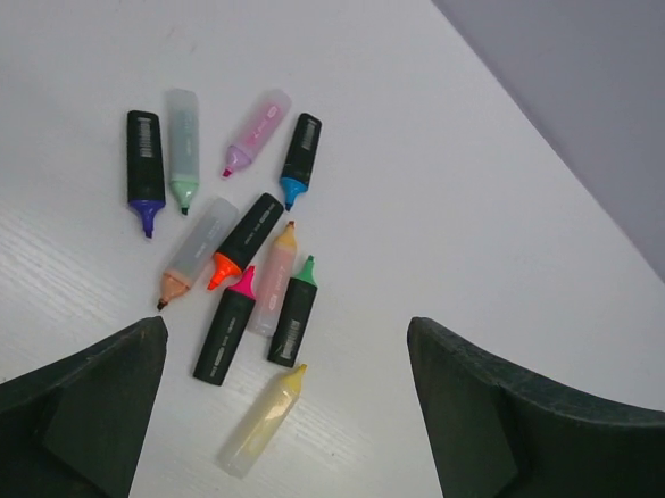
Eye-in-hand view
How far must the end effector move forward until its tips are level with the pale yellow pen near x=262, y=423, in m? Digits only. 0.054
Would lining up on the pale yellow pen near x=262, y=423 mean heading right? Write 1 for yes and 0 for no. 0
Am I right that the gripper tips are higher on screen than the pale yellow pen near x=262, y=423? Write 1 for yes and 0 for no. 1
